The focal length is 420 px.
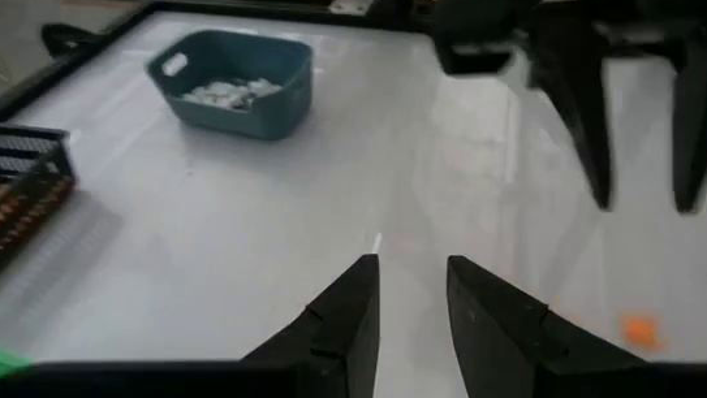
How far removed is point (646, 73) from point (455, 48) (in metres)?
0.403

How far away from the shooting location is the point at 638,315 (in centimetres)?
27.2

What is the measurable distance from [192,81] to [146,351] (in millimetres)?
296

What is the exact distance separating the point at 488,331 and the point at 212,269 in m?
0.278

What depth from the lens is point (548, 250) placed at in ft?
1.024

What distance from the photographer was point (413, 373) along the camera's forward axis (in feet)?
0.842

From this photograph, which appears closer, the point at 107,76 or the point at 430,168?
the point at 430,168

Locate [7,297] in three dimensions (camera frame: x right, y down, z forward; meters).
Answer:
(-0.249, 0.071, 0.315)

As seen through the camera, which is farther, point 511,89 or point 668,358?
point 511,89

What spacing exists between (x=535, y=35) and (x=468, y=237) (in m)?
0.182

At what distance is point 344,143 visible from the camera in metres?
0.411

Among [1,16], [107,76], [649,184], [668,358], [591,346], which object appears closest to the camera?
[591,346]

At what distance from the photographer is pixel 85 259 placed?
13.13 inches

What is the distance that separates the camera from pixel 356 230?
1.104 ft

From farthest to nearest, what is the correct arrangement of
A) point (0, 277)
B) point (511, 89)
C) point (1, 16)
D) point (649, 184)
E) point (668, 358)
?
point (1, 16) → point (511, 89) → point (649, 184) → point (0, 277) → point (668, 358)

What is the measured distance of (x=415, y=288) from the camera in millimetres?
298

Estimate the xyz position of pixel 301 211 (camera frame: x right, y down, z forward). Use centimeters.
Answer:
(-4.3, 1.0, 35.4)

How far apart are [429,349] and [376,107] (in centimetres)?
26.7

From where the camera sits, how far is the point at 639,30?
171 mm

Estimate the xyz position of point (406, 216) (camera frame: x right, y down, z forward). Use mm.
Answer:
(44, 14, 344)

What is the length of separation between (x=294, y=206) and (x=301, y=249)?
0.046 m

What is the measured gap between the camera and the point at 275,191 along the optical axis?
1.220ft

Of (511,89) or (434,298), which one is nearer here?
(434,298)
